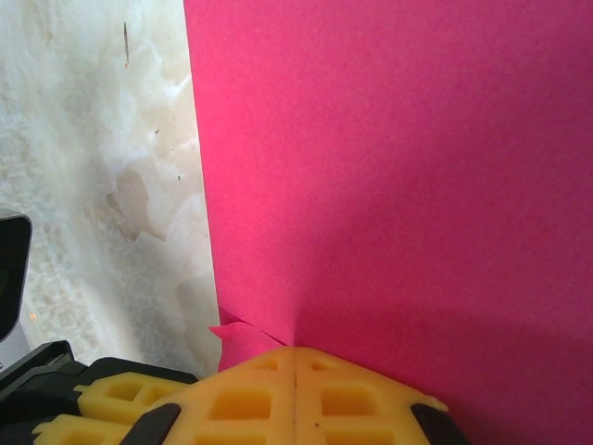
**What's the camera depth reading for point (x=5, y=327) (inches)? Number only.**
4.4

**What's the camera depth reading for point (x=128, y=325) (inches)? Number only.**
7.1

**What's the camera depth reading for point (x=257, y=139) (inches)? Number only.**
3.0

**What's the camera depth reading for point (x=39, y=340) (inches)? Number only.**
17.1

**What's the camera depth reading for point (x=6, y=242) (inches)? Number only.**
3.9

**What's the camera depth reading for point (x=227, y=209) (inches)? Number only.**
3.6

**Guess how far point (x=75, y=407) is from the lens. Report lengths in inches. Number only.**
4.5

